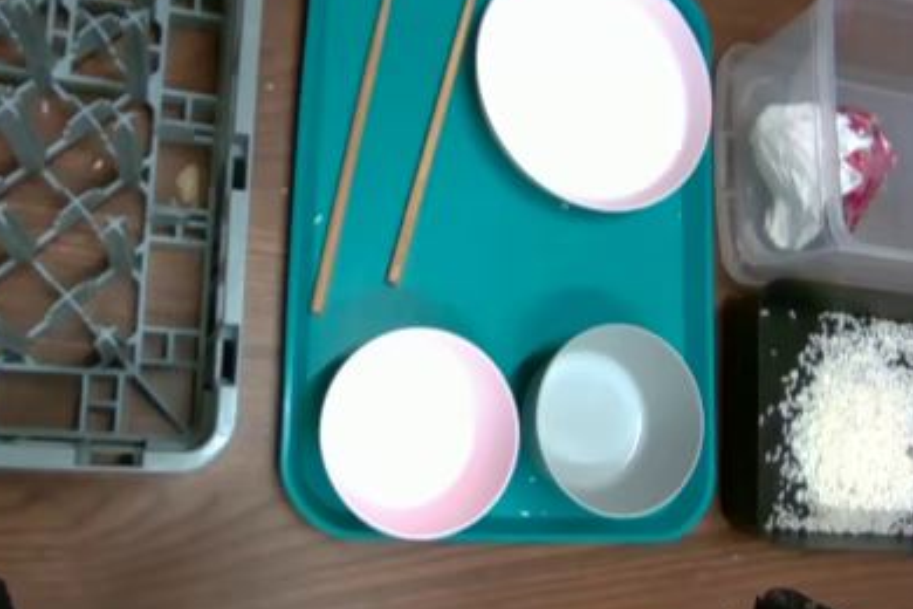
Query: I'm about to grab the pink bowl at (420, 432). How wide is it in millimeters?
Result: 120
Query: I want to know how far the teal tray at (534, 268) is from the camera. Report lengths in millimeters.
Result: 520
